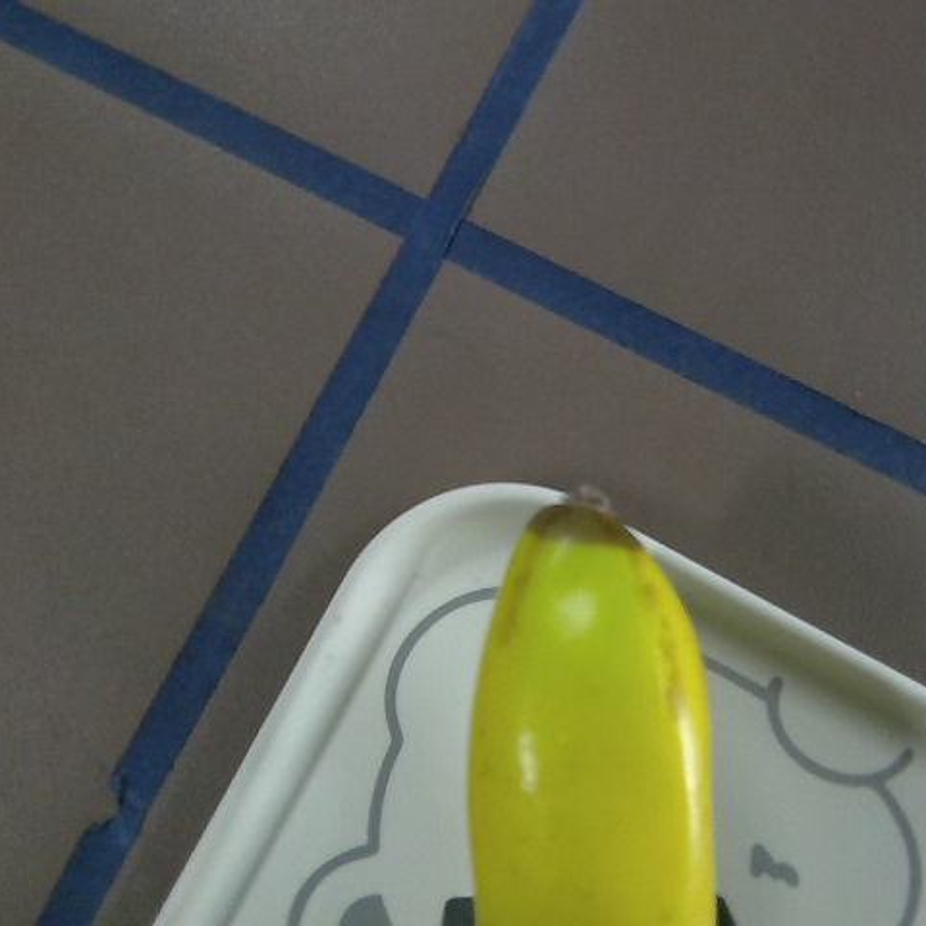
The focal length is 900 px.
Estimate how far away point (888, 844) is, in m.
0.18
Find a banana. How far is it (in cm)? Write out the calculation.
Position in the image: (589, 757)
Edges: (474, 717), (707, 708)
Size in pixels = sqrt((707 - 474)^2 + (717 - 708)^2) = 233 px
Actual size ≈ 3.6 cm
Depth = focal length * actual size / size in pixels = 900 * 3.6 / 233 = 13.9 cm
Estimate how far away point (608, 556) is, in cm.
14.2
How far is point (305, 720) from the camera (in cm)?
17.6
